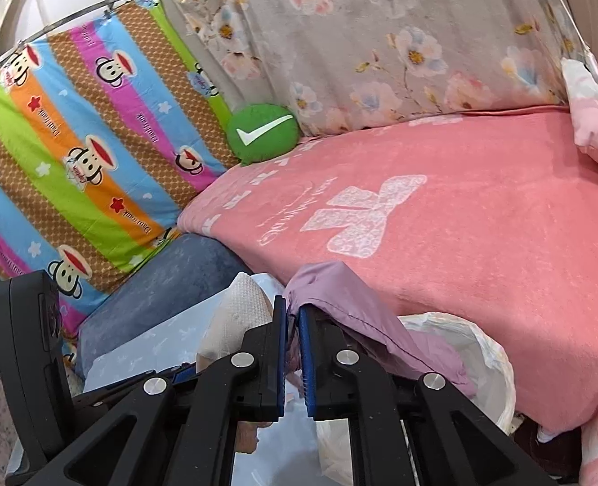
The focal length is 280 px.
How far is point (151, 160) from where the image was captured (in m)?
1.038

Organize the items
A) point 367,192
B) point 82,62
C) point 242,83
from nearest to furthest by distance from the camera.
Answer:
point 367,192 < point 82,62 < point 242,83

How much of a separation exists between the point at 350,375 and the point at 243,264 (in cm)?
93.1

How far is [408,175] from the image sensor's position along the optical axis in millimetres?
599

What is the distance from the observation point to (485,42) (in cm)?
47.7

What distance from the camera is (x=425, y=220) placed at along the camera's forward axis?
1.520 ft

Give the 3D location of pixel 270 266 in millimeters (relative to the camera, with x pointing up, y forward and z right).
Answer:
(-57, 671, -68)

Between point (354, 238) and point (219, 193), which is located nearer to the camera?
point (354, 238)

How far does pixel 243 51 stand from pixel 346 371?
1.325 metres

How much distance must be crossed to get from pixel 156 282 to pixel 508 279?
3.332 feet

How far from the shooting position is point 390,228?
1.612 ft

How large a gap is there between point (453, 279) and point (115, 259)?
118.8 centimetres

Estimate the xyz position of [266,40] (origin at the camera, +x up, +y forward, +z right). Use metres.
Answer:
(0.834, 0.927, -0.125)

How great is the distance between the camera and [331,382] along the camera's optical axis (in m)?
0.075

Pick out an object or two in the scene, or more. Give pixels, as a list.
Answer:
- purple drawstring bag (354,309)

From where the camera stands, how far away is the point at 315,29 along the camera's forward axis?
775 millimetres

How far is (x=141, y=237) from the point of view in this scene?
1071 mm

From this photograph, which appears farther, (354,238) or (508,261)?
(354,238)
